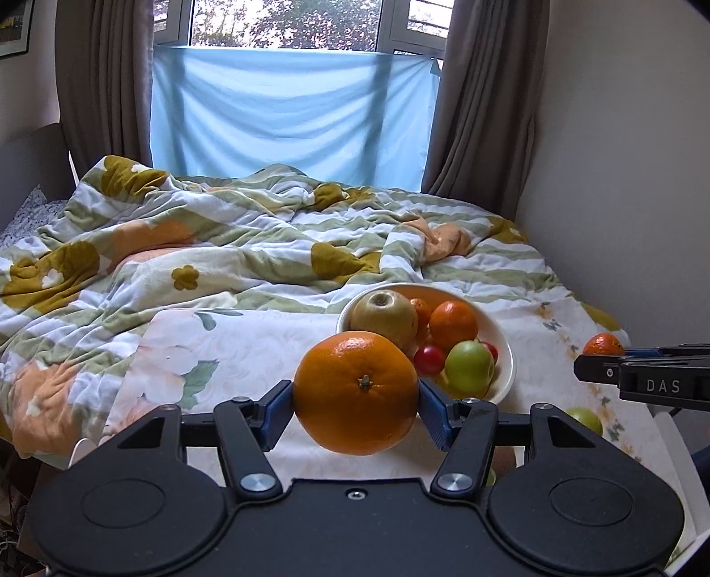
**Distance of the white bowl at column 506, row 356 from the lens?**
33.5 cm

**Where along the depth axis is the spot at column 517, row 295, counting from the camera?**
81.1 cm

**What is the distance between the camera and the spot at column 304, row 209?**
109.2 cm

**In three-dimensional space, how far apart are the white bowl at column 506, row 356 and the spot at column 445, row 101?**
123.3 cm

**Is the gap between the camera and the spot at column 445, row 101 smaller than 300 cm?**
yep

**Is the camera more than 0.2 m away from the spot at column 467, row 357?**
yep

